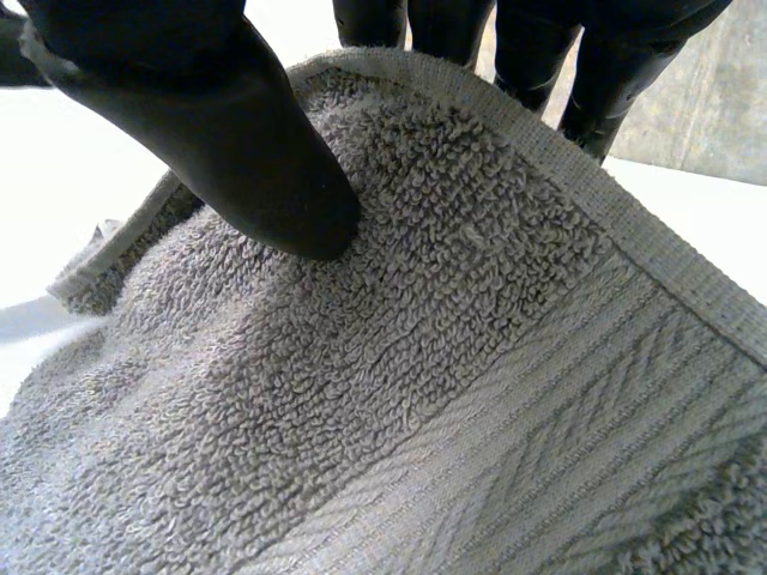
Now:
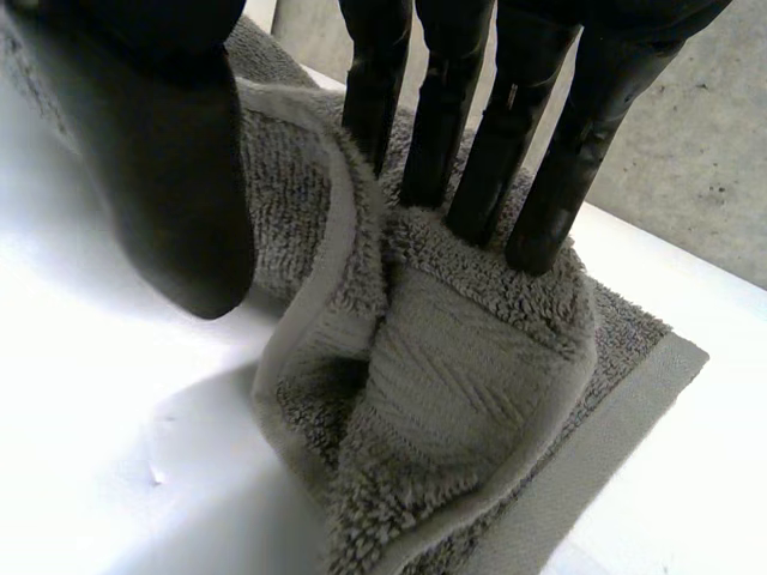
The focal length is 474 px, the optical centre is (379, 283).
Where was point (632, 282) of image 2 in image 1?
out of view
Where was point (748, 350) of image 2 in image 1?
out of view
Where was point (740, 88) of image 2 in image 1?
out of view
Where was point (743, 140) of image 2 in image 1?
out of view
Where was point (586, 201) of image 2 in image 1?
[757, 185]
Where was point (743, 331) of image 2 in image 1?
out of view
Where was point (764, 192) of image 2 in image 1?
out of view
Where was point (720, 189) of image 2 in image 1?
out of view
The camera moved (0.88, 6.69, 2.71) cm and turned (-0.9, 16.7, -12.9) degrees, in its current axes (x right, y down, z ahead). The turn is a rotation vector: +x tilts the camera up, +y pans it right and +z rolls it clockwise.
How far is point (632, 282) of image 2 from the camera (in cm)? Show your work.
In image 1: out of view, so can't triangulate
Depth ≈ 40.0 cm
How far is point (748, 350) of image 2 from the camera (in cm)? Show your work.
In image 1: out of view, so can't triangulate
Depth ≈ 33.7 cm
